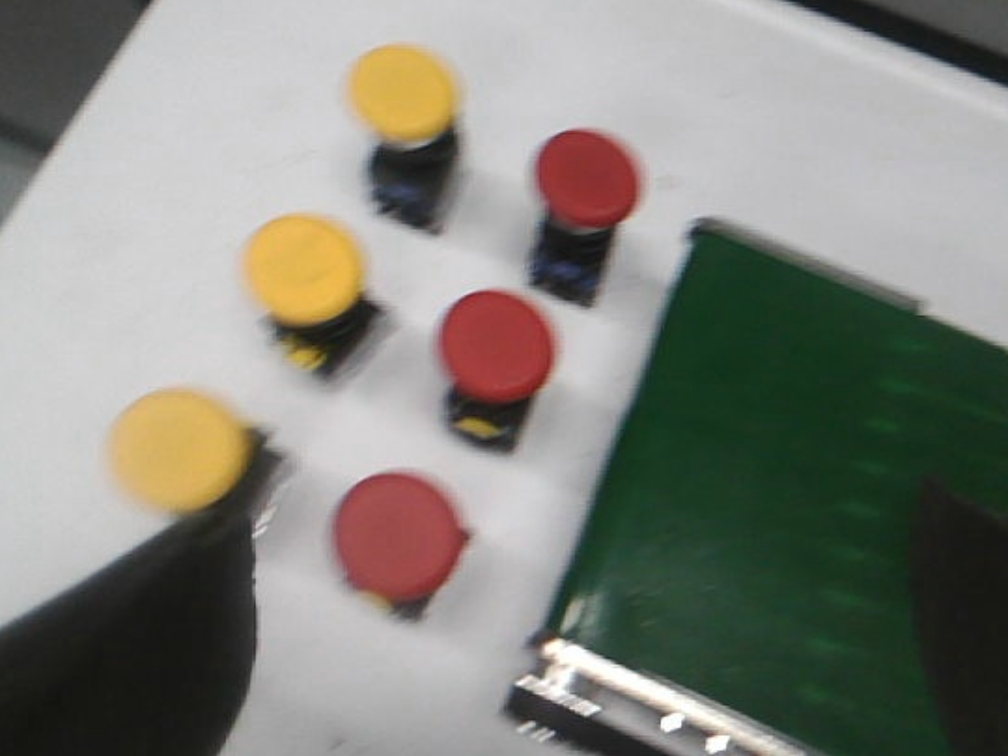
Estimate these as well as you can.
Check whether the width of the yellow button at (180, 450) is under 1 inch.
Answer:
Nope.
